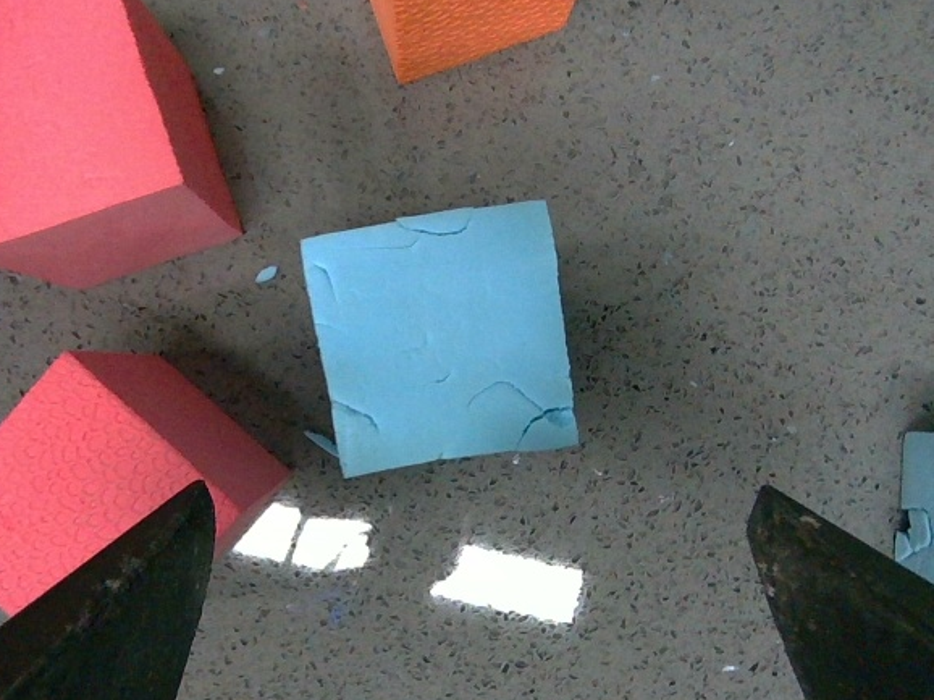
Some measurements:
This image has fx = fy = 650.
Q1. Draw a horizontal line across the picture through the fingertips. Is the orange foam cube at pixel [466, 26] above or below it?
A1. Above.

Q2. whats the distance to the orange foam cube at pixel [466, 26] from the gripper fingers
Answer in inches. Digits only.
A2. 6.2

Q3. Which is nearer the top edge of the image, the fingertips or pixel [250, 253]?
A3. Pixel [250, 253].

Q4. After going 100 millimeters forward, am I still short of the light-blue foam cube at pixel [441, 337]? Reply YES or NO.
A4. NO.

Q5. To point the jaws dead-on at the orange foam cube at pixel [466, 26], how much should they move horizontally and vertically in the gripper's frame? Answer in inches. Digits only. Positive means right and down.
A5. [0.2, -2.6]

